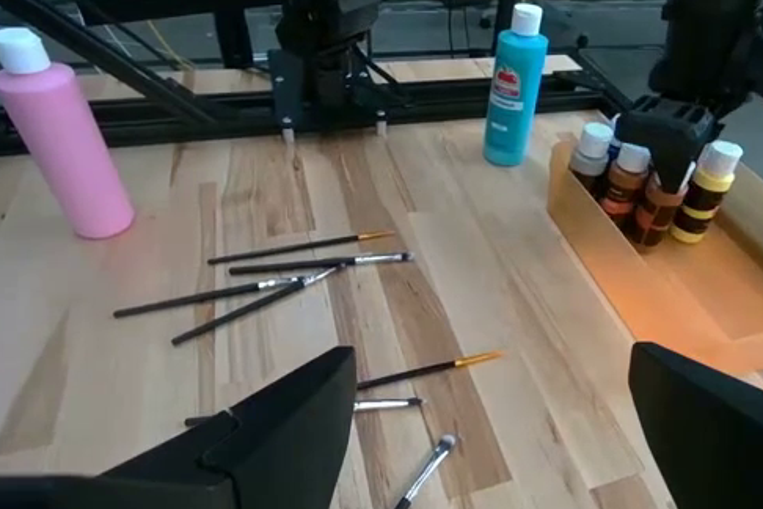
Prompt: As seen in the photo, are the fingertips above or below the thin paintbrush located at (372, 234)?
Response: The fingertips appear below the thin paintbrush located at (372, 234) in the photo.

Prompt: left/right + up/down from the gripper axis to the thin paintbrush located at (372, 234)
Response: Move the gripper 8.7 cm to the left and 7.6 cm down.

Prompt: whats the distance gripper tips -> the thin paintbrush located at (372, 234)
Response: That's about 37.7 cm.

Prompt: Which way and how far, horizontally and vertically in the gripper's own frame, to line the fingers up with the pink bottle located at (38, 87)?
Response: To line the gripper up with the pink bottle located at (38, 87) in its own frame, it should move 30.0 cm to the left and 5.4 cm up.

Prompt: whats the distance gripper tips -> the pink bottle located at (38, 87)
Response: That's about 41.1 cm.

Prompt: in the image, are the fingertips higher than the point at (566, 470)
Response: Yes.

